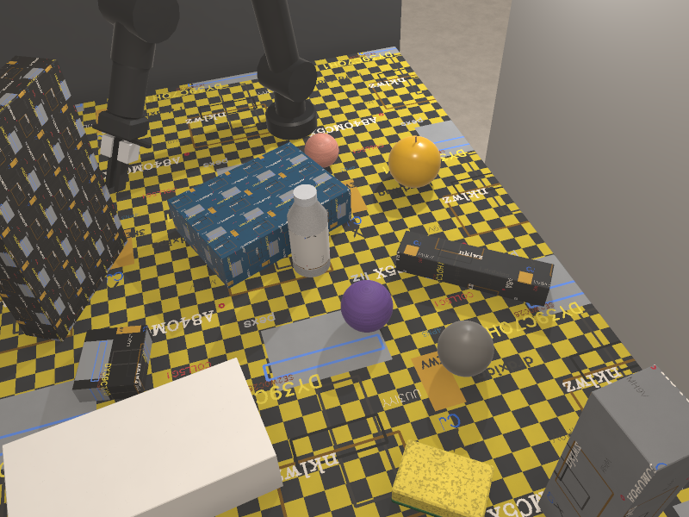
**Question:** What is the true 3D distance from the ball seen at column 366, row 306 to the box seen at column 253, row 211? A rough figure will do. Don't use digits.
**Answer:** two hundred thirty-four millimetres

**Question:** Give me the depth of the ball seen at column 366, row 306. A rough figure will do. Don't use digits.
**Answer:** seven hundred sixty-five millimetres

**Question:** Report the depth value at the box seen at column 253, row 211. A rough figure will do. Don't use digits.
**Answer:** eight hundred eighty-eight millimetres

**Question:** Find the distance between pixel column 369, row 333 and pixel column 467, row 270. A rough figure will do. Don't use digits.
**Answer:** one hundred fifty-seven millimetres

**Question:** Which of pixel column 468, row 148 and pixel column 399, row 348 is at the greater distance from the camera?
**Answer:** pixel column 468, row 148

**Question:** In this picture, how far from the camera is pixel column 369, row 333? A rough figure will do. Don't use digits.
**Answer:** eight hundred ten millimetres

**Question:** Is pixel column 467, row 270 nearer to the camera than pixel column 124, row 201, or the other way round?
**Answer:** pixel column 467, row 270

